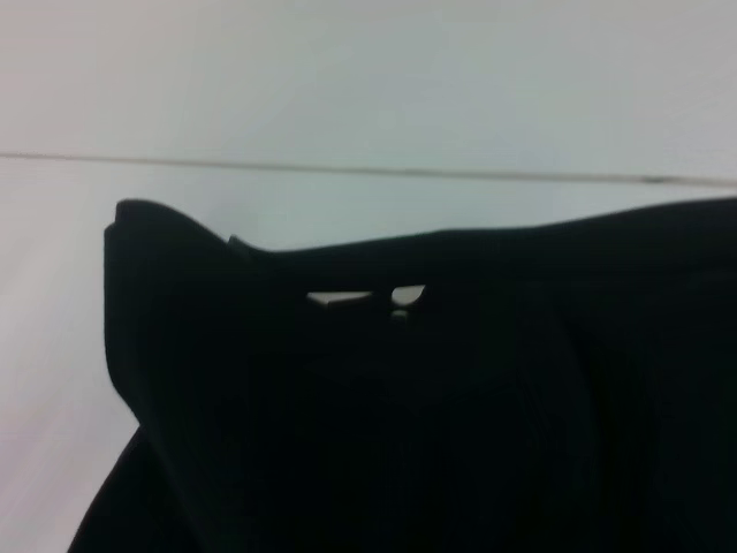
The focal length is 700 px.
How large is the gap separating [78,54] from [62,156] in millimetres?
131

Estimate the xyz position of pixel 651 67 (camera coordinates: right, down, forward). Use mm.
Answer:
(130, -100, 333)

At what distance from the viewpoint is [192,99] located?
0.443 meters

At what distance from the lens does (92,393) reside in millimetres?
311

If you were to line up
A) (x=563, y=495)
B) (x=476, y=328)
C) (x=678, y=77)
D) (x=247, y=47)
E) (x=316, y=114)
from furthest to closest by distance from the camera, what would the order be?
1. (x=247, y=47)
2. (x=316, y=114)
3. (x=678, y=77)
4. (x=476, y=328)
5. (x=563, y=495)

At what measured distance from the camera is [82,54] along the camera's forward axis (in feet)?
1.760

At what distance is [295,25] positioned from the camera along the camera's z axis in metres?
0.463

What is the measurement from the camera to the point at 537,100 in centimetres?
34.2

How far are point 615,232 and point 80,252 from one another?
0.898ft

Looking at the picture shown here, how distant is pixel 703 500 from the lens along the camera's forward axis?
0.211m

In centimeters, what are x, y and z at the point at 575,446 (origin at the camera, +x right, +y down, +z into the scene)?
(6.6, 5.6, 23.3)

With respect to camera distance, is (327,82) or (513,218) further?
(327,82)

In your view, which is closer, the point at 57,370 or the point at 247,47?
the point at 57,370

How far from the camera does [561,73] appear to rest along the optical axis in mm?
350

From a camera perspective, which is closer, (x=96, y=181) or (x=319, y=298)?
(x=319, y=298)

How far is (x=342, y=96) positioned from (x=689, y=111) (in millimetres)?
181

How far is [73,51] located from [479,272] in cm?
41.7

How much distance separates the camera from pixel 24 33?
0.601m

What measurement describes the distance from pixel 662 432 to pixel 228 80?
0.337m

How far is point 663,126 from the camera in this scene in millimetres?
306

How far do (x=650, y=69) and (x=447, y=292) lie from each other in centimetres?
15.0

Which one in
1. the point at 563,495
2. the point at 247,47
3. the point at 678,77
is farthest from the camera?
the point at 247,47

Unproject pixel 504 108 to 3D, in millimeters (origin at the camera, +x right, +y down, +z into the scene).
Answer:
(64, -84, 346)
